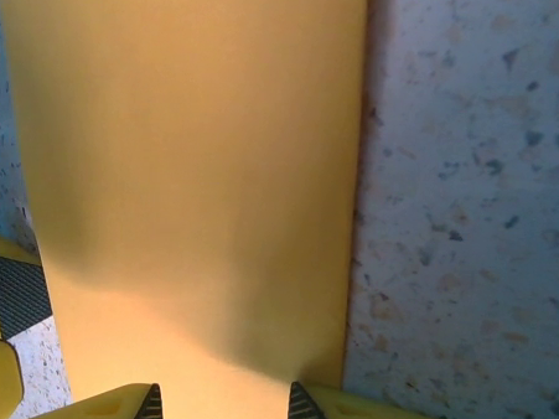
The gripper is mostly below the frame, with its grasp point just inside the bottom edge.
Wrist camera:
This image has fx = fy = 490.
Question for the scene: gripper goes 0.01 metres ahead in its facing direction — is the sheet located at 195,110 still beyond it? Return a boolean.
true

